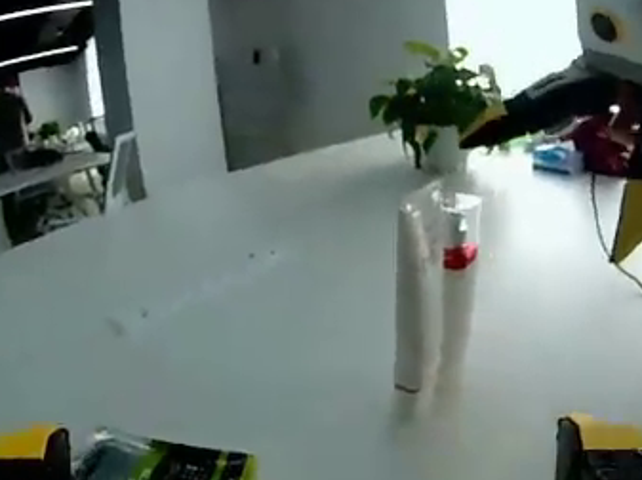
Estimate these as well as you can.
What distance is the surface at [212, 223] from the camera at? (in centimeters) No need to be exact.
80 cm.
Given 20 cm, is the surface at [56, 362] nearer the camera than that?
No.
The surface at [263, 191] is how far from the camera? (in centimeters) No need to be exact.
100 cm.
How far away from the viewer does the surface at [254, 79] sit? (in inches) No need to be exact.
133 in.
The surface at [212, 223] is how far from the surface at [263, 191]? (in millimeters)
233 mm.
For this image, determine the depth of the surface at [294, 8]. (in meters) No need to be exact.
2.87 m.
